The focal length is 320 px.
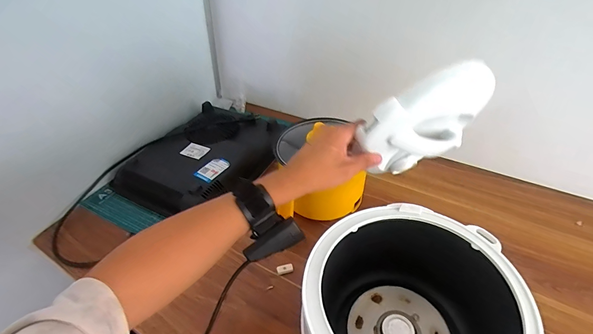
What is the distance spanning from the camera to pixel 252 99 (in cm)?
89.5

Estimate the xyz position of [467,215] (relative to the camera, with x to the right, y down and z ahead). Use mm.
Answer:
(311, 89, 579)

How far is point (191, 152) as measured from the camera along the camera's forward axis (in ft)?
2.274

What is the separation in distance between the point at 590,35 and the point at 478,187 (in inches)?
14.69

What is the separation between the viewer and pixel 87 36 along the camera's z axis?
395 millimetres

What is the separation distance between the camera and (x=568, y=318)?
0.435 metres

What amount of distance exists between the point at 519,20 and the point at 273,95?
623mm

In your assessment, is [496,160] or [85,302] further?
[496,160]

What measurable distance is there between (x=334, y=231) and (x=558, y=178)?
1.948ft

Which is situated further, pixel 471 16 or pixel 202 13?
pixel 202 13

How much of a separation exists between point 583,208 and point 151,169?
2.786 feet

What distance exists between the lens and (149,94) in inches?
28.25

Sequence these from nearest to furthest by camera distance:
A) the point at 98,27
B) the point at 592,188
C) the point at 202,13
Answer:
the point at 98,27 → the point at 592,188 → the point at 202,13

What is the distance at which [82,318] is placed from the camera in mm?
263

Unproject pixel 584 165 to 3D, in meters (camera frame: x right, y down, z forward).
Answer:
(0.580, -0.003, 0.639)

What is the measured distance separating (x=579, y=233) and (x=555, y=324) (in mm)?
192

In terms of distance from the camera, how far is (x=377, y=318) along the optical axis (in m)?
0.371

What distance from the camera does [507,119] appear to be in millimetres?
685

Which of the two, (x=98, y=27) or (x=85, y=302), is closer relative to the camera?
(x=85, y=302)

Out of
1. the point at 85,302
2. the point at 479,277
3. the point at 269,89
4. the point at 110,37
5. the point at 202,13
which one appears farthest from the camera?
the point at 269,89

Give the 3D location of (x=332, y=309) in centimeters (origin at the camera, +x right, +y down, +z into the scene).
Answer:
(4.4, 17.8, 39.5)

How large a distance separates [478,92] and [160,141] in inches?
24.65

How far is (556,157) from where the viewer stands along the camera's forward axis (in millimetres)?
661
